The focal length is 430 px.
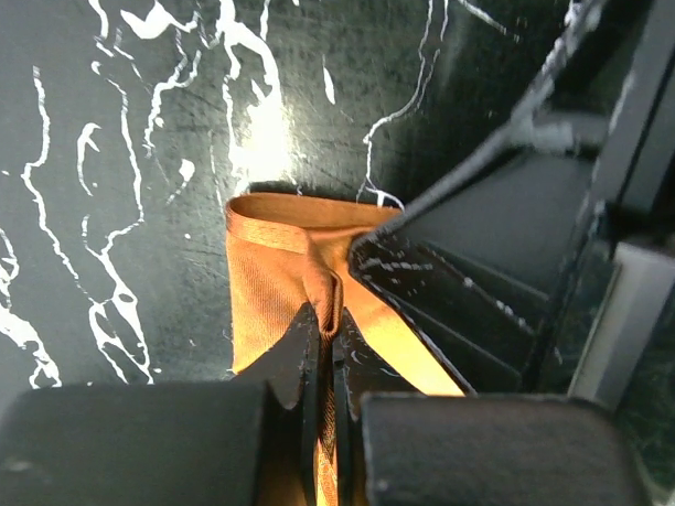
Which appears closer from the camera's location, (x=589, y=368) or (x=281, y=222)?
(x=589, y=368)

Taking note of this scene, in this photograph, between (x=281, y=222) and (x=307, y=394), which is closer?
(x=307, y=394)

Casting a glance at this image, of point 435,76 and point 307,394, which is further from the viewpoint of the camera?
point 435,76

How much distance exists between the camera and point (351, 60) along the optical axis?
5.33 inches

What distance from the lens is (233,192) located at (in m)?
0.157

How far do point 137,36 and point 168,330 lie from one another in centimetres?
11.4

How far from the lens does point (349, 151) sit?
14.6 centimetres

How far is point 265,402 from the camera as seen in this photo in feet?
0.111

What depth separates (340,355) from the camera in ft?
0.323

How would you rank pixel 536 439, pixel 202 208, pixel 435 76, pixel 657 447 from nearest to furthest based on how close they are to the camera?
1. pixel 536 439
2. pixel 657 447
3. pixel 435 76
4. pixel 202 208

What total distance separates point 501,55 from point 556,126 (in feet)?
0.210

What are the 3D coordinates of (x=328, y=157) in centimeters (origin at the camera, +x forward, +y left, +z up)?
(14.8, 0.3, 3.3)

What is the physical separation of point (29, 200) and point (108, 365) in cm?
8.0

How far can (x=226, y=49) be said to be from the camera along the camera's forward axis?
0.456 ft

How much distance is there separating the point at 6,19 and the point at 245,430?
17.9 cm

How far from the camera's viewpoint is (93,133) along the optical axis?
0.156 meters

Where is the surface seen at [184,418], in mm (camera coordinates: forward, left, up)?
(32, 11, -12)

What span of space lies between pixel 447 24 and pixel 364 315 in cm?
9.4

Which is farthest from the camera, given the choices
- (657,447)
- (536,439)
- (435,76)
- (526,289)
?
(435,76)

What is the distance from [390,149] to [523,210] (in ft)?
0.202

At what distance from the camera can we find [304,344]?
10.5 cm

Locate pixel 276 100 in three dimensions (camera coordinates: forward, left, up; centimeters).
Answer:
(14.3, 2.0, 5.0)

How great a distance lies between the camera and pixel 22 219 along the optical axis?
0.174m
